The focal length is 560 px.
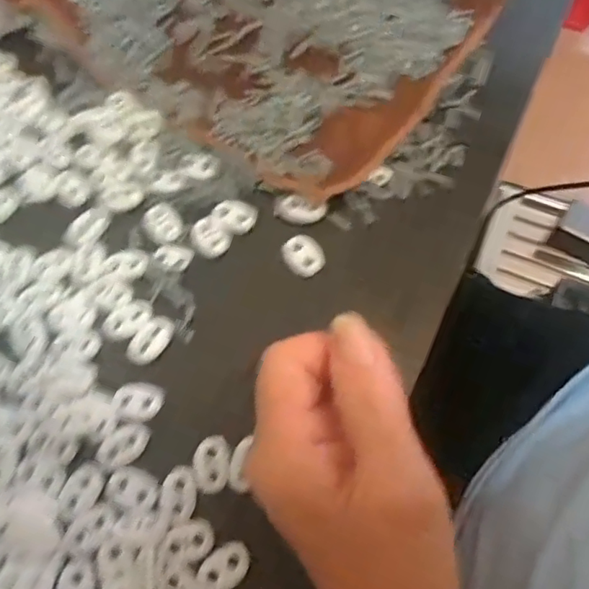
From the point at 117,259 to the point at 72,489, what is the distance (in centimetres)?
11.2

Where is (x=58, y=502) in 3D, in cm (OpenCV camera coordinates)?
(-10.2, 9.0, 24.2)

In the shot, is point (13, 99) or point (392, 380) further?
point (13, 99)

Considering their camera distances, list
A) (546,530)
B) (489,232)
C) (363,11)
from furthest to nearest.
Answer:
1. (489,232)
2. (363,11)
3. (546,530)

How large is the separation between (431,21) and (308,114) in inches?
4.09

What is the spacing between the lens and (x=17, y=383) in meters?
0.27

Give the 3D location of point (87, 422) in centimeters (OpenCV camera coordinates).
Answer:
(-9.4, 5.8, 25.6)

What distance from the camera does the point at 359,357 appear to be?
0.19m

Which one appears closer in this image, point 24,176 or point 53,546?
point 53,546

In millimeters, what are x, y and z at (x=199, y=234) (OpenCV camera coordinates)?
(-50, -31, 296)

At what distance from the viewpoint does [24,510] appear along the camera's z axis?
24.2 centimetres

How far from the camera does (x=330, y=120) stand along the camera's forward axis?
1.052ft

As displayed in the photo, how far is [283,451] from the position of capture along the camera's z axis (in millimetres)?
187

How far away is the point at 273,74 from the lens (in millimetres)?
335

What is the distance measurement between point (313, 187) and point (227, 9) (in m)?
0.14

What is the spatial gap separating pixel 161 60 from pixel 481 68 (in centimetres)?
19.1

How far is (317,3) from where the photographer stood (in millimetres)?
351

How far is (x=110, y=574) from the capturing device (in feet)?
0.76

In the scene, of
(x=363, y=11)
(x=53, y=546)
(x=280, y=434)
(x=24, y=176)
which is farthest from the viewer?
(x=363, y=11)

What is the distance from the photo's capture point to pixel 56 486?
9.69 inches

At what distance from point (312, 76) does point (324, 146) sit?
0.163ft

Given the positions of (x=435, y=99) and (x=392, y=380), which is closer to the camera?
(x=392, y=380)

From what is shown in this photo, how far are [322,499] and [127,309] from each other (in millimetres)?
146
